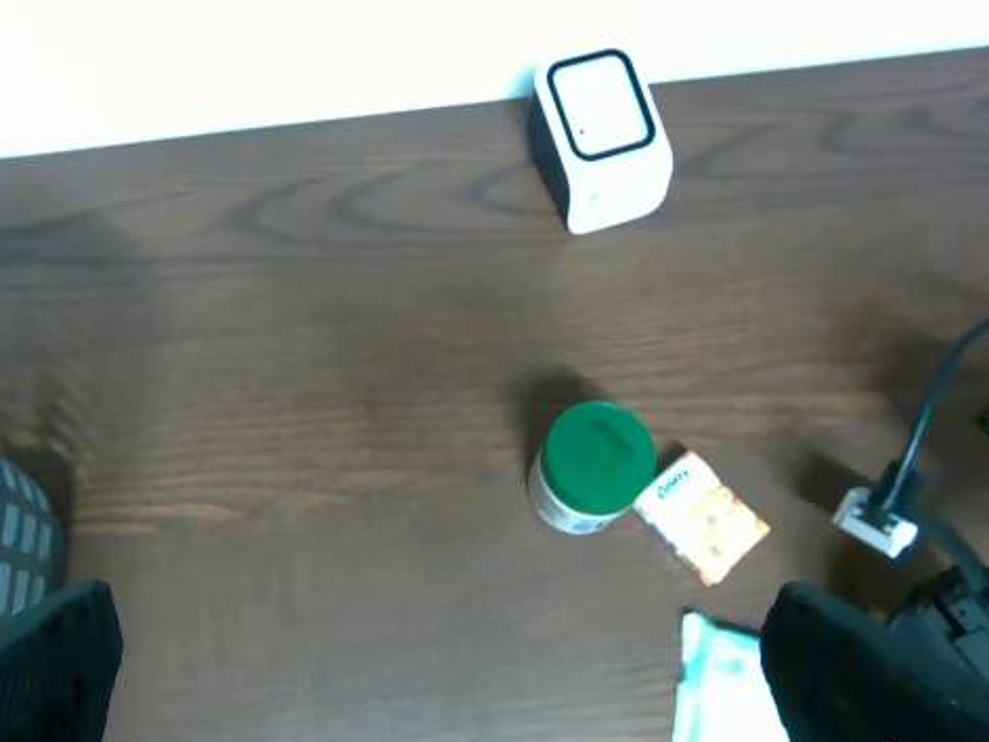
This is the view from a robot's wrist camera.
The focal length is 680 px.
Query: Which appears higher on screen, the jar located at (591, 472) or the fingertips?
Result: The jar located at (591, 472) is higher in the camera image.
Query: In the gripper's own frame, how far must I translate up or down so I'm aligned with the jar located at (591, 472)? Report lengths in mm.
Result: Shift 157 mm down.
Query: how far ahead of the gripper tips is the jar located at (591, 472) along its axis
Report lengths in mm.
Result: Roughly 269 mm.
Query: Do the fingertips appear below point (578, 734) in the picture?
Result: No.
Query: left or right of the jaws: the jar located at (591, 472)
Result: Pretty sure it's right.
